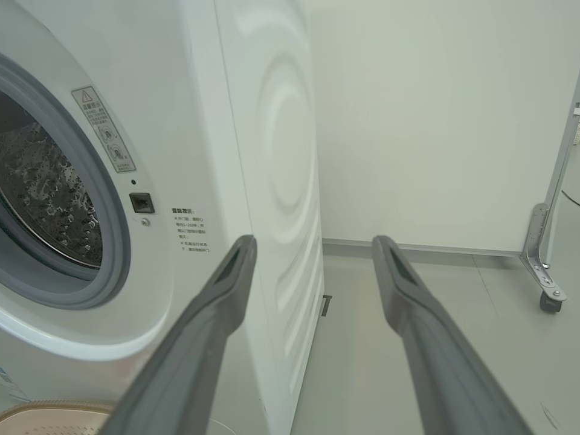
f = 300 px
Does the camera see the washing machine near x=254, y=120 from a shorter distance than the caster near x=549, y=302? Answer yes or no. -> Yes
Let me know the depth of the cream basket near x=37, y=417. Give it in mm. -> 457 mm
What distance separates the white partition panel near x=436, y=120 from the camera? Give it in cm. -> 76.9 cm
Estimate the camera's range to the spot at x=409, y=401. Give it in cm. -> 55.0 cm
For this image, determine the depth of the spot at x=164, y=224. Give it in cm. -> 31.1 cm
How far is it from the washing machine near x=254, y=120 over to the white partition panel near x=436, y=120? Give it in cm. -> 62.0 cm
